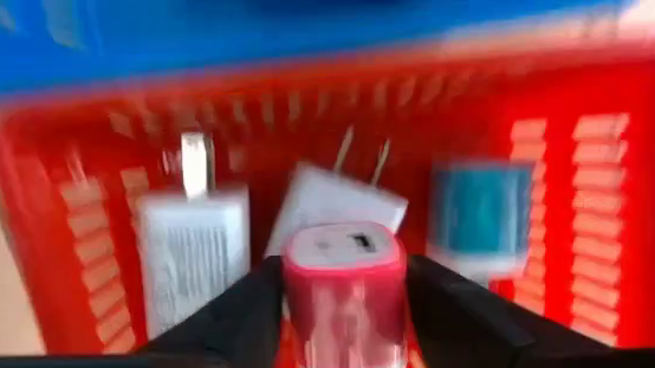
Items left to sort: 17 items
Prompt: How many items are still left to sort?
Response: 17 items

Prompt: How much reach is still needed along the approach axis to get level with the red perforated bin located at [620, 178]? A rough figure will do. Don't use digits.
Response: five millimetres

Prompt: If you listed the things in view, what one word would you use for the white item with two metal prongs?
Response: Plug

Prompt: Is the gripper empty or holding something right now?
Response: The gripper is holding something.

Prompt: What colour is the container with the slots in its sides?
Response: The container is red.

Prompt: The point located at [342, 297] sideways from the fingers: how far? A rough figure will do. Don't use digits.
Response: left four millimetres

